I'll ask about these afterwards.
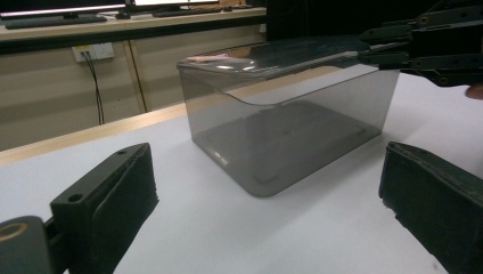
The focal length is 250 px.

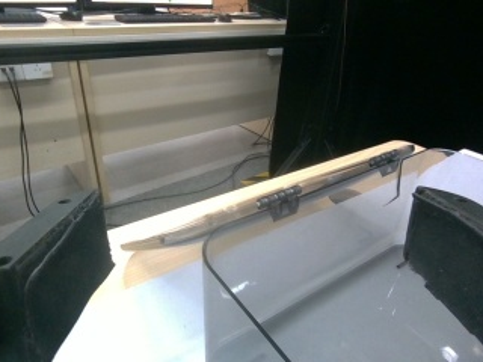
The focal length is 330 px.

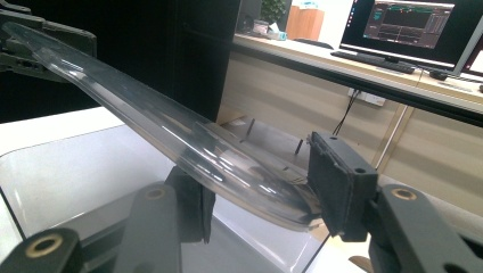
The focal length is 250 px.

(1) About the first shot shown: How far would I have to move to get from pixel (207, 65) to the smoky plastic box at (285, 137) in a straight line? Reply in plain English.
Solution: Estimated: 12 cm.
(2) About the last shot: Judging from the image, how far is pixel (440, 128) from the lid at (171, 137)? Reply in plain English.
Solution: Somewhere around 136 cm.
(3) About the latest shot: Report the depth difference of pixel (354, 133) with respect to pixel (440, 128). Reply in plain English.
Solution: 22 cm behind.
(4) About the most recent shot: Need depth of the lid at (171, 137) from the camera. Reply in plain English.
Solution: That's 8 cm.
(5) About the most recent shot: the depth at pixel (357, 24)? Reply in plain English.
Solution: It's 146 cm away.
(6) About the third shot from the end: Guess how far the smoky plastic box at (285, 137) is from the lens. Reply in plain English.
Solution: The camera is 22 cm from the smoky plastic box at (285, 137).
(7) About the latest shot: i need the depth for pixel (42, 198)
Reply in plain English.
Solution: Somewhere near 23 cm.
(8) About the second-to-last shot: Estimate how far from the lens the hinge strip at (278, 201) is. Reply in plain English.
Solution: Its depth is about 19 cm.
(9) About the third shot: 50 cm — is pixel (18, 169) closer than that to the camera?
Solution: yes
